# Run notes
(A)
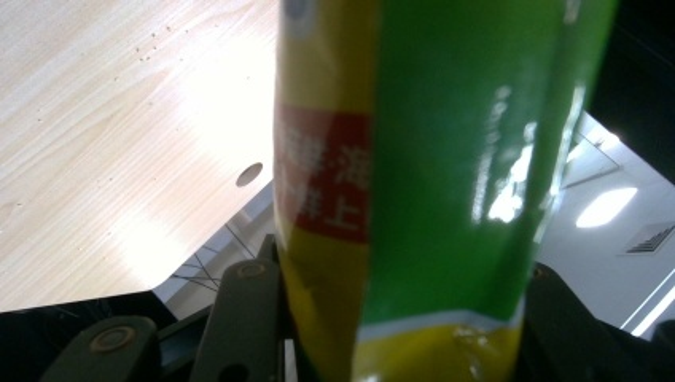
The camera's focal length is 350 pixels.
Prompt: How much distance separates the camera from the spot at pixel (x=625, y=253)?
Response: 244.1 centimeters.

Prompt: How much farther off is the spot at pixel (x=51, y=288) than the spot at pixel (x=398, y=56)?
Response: 32.9 centimeters.

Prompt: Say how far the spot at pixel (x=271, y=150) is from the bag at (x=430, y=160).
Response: 48.5 centimeters.

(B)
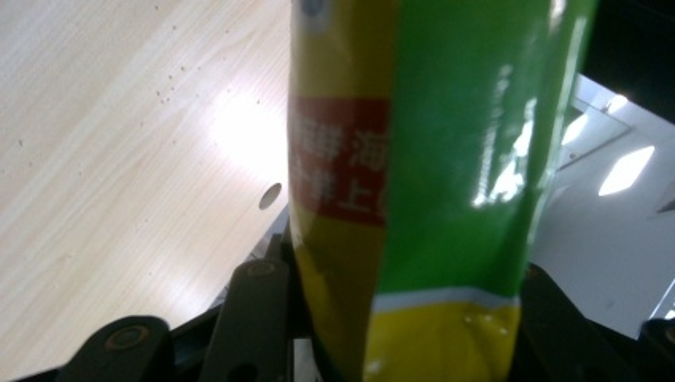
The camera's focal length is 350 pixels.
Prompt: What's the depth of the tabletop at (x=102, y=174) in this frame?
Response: 24.9 centimeters.

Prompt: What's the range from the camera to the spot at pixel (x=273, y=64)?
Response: 33.9 centimeters.

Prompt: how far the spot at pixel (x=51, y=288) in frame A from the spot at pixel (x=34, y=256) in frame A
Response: 7.7 centimeters.

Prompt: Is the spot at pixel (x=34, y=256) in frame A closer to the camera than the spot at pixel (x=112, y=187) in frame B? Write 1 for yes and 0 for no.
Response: 0

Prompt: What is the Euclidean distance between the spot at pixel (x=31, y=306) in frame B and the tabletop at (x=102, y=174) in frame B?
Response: 13.7 centimeters.

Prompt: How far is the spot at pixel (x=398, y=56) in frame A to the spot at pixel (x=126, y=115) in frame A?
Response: 28.1 centimeters.

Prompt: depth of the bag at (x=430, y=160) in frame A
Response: 5.2 centimeters.

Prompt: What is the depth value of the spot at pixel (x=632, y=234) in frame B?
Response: 217.0 centimeters.

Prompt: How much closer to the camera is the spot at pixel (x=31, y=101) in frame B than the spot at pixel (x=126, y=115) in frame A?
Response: 8.6 centimeters.

